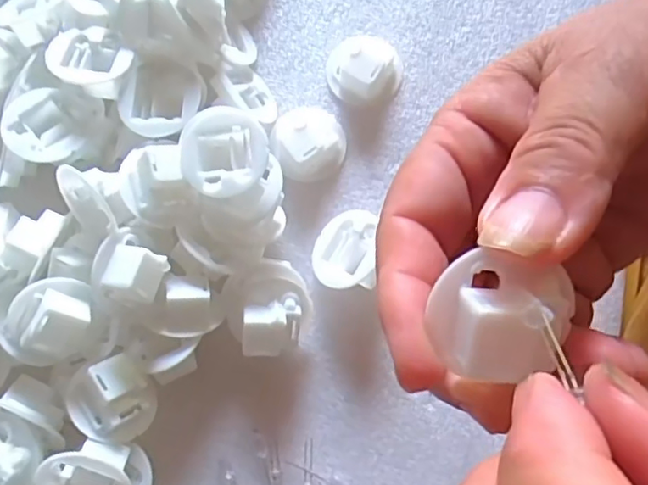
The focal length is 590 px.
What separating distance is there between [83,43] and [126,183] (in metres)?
0.069

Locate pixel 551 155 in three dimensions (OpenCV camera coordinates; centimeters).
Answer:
(4.9, -1.9, 12.6)

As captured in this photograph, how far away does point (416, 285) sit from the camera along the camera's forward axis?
13.6 centimetres

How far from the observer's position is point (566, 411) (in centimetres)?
9.4

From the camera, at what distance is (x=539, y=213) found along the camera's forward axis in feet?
0.395

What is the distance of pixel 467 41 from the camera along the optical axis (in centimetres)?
27.0

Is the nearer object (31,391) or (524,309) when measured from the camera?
(524,309)

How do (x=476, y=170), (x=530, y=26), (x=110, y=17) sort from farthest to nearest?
(x=530, y=26) > (x=110, y=17) > (x=476, y=170)

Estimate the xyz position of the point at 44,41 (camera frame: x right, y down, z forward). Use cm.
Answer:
(-12.1, -8.7, 25.5)

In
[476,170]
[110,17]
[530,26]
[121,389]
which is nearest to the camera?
[476,170]

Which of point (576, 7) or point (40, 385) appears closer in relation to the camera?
point (40, 385)

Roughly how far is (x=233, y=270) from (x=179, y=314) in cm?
2.6

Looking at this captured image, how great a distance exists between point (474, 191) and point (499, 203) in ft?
0.082

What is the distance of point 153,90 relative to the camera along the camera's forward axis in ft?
0.773

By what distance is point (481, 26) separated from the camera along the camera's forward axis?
0.271m

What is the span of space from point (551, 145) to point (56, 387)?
0.196m

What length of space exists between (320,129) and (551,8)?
0.125 metres

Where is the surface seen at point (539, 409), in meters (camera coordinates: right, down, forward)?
(0.035, 0.027, 0.096)

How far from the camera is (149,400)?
0.221 m

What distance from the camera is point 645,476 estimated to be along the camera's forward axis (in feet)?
0.289

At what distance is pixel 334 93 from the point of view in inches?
10.39

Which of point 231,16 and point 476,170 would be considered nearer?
point 476,170

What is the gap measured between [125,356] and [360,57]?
0.505 ft
